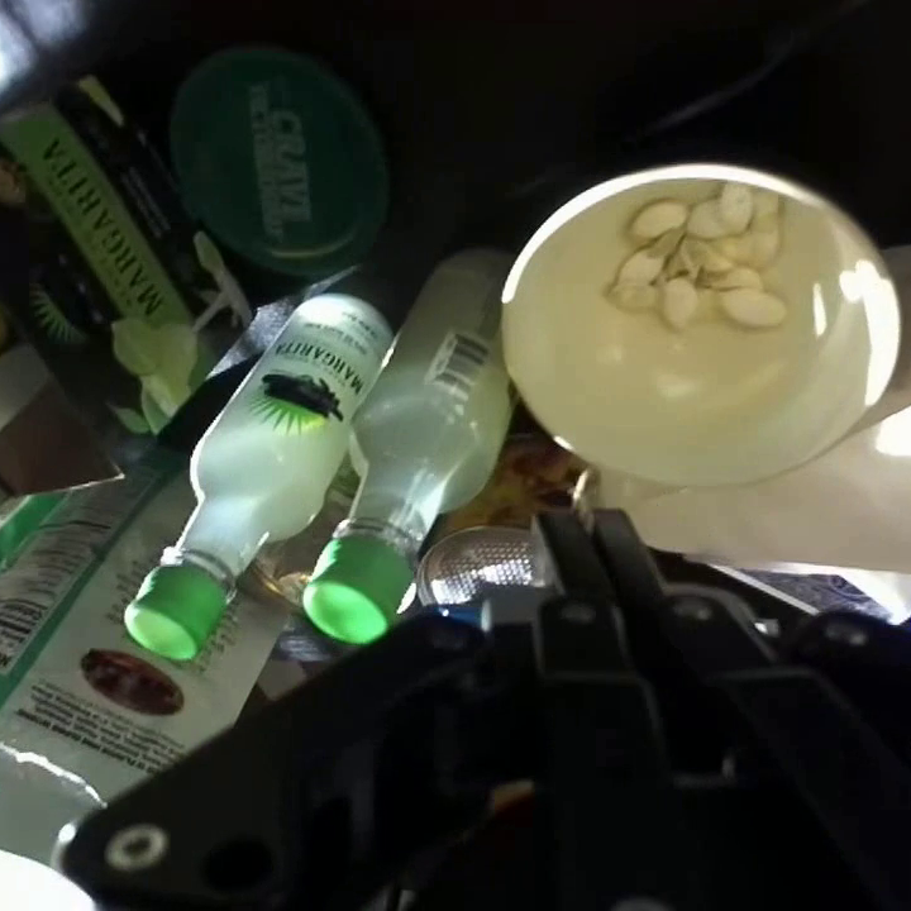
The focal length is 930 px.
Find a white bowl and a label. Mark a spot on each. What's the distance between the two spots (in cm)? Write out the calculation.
White bowl: pixel (702, 406), depth ≈ 31.8 cm
Label: pixel (467, 349), depth ≈ 29.3 cm
Difference in the image plane ≈ 8.4 cm
Depth difference = 31.8 − 29.3 = 2.5 cm
Total distance = √(difference in the image plane² + depth difference²) = √(8.4² + 2.5²) = 8.8 cm
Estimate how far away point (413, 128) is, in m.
0.334
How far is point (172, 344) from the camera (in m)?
0.350
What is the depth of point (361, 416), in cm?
28.7
